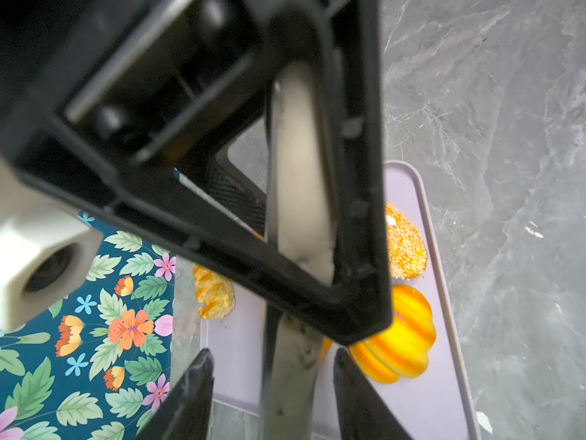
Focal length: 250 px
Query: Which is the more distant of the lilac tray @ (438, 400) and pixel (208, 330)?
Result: pixel (208, 330)
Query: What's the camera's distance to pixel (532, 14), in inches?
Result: 9.5
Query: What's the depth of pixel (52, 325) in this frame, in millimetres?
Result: 385
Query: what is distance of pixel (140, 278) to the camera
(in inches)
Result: 20.1
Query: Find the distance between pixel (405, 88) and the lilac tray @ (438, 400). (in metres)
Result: 0.301
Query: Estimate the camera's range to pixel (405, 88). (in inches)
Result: 11.8
